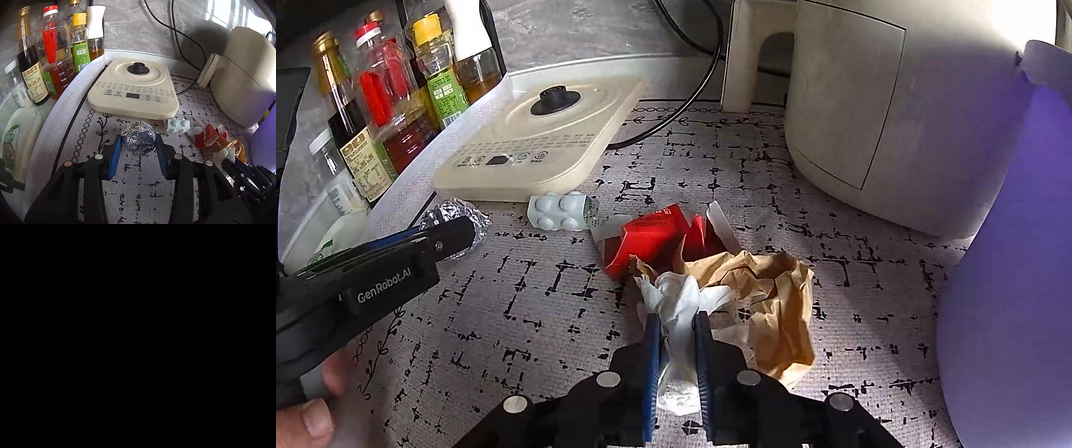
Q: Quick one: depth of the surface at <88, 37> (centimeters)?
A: 21.2 centimetres
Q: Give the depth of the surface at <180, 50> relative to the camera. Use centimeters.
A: 28.0 centimetres
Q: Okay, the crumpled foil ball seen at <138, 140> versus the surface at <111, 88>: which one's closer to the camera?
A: the crumpled foil ball seen at <138, 140>
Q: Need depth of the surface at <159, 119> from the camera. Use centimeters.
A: 17.4 centimetres
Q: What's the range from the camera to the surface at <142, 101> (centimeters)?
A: 18.2 centimetres
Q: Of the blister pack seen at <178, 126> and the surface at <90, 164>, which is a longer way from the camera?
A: the blister pack seen at <178, 126>
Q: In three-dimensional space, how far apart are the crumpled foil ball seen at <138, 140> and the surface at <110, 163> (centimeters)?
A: 4.2 centimetres
